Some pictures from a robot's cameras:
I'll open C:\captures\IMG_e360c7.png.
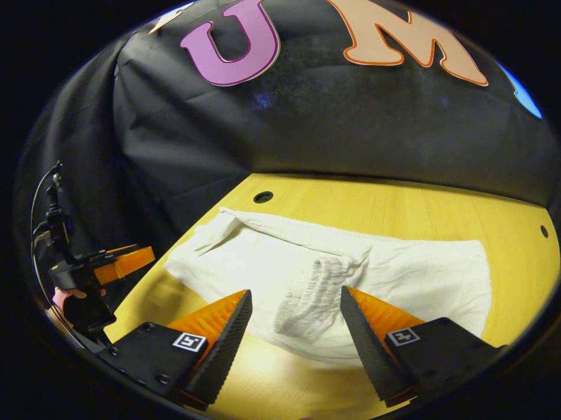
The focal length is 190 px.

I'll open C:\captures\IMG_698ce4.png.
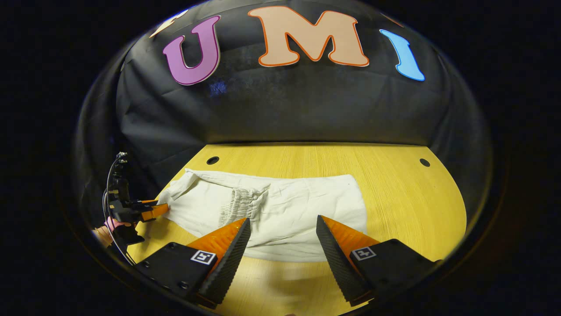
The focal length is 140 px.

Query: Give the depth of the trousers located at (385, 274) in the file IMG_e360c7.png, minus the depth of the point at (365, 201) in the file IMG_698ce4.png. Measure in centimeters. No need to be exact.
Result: -8cm
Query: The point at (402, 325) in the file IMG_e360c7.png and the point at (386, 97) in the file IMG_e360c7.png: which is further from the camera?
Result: the point at (386, 97) in the file IMG_e360c7.png
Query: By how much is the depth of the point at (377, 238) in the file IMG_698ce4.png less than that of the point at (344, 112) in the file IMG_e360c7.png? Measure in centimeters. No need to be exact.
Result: 14cm
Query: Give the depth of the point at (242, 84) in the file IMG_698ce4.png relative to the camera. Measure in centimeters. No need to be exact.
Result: 40cm
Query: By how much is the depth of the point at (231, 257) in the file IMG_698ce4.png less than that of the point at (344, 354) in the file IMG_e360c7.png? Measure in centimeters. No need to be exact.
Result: 8cm
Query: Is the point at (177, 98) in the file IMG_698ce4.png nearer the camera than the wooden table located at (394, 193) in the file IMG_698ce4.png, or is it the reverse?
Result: the wooden table located at (394, 193) in the file IMG_698ce4.png
